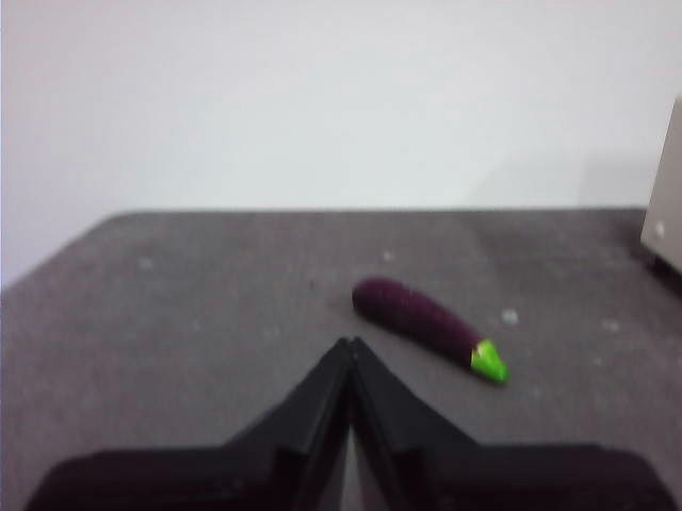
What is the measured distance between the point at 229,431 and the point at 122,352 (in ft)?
0.502

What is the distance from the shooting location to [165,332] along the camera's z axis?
46.4 centimetres

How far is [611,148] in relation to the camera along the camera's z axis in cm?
76.2

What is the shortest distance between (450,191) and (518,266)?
237mm

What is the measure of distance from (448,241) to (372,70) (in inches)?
10.85

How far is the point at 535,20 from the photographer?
68.4 cm

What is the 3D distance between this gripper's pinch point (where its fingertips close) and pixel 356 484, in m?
0.215

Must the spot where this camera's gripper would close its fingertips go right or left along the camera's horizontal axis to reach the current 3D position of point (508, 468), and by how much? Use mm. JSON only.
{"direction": "right", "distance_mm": 17}

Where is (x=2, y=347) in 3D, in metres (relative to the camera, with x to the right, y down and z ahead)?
(-0.317, 0.084, 0.444)

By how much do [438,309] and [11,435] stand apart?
34.0 cm

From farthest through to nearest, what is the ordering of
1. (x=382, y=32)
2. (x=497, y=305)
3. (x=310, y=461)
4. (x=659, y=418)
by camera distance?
(x=382, y=32), (x=497, y=305), (x=659, y=418), (x=310, y=461)

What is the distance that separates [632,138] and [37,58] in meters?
0.897

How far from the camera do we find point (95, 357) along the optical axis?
428 millimetres

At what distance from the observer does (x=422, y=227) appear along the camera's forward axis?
0.721 metres

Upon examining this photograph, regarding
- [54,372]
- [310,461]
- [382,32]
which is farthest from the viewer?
[382,32]

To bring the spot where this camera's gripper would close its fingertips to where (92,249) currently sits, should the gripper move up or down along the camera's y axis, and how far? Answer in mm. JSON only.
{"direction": "up", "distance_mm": 39}

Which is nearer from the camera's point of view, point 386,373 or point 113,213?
point 386,373

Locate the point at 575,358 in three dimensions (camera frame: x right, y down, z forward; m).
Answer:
(0.197, 0.089, 0.423)

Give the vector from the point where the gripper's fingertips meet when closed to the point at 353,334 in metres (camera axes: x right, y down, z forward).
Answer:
(0.003, 0.045, 0.334)

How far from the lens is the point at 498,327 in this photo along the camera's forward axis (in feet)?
1.533

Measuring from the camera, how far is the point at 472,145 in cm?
76.0

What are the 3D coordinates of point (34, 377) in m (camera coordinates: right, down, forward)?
(-0.261, 0.101, 0.404)

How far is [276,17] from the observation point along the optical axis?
685 mm

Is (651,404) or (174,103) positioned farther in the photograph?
(174,103)

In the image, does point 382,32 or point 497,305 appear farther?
point 382,32

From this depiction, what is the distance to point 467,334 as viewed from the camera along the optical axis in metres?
0.404

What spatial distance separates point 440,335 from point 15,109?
2.360 ft
